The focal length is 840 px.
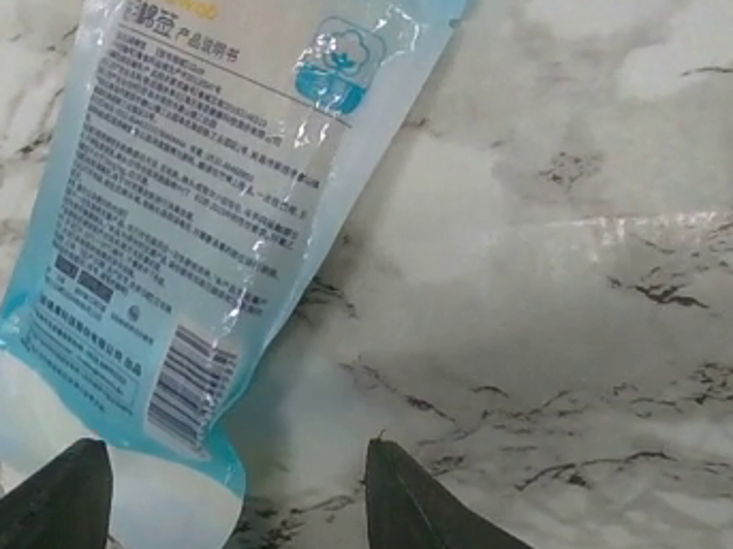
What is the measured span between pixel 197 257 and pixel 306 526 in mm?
71

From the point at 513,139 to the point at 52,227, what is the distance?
0.11 metres

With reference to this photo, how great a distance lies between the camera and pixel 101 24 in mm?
208

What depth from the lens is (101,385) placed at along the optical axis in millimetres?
198

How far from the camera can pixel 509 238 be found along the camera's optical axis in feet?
0.56

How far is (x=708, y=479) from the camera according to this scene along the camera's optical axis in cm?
15.8

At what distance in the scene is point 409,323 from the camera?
0.603 ft

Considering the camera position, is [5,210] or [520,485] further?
[5,210]

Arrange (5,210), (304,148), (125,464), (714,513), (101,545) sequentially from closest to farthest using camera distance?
(101,545) → (714,513) → (304,148) → (125,464) → (5,210)

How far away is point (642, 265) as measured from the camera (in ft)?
0.53

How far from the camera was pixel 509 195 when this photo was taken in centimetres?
17.2

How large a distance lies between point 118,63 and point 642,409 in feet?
0.47

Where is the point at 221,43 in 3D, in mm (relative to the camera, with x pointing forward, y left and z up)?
(192, 33, 52)

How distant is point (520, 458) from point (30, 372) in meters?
0.13

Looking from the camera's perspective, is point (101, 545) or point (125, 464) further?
point (125, 464)

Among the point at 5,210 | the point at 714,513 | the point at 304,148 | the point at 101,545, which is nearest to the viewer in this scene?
the point at 101,545

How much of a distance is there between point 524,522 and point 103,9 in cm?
15.7

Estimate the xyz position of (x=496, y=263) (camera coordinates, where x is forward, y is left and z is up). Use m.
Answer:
(0.174, -0.026, 0.002)

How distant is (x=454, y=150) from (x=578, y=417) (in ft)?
0.19

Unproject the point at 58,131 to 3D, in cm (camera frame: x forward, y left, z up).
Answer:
(20.8, 7.8, 3.6)

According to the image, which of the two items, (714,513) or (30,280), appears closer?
(714,513)

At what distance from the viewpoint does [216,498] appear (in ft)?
0.62

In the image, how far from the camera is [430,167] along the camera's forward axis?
179 mm
